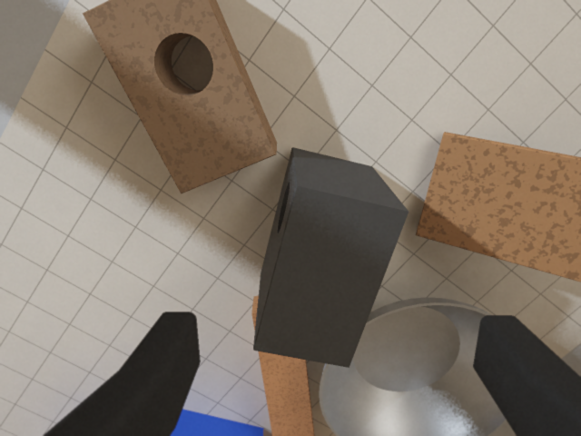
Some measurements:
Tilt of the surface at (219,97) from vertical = 90 degrees
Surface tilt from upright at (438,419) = 38 degrees
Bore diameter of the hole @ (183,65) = 2 centimeters
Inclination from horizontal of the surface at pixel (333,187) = 90 degrees
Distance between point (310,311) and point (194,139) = 9 centimeters
